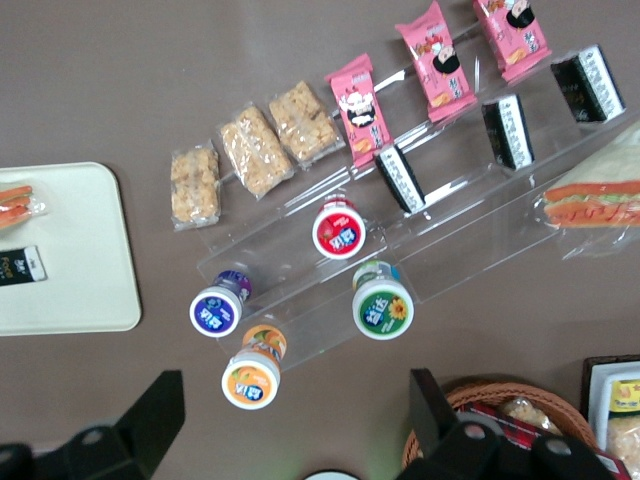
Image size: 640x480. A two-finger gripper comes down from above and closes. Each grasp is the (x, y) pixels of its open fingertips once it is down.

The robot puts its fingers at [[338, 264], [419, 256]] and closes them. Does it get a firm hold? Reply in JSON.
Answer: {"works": false, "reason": "slips"}

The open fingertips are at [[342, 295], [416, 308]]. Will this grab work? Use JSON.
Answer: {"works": true}

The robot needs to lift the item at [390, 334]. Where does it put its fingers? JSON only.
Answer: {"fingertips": [[342, 308], [418, 291]]}

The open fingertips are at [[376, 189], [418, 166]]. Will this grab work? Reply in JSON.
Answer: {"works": true}

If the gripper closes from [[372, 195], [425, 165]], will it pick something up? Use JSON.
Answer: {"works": true}

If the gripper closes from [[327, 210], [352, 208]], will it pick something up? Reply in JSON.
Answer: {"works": false, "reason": "too_narrow"}

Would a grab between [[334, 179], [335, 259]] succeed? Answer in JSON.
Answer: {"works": false, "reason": "blocked"}

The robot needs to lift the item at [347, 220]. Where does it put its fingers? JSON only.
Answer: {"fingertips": [[307, 224], [371, 220]]}

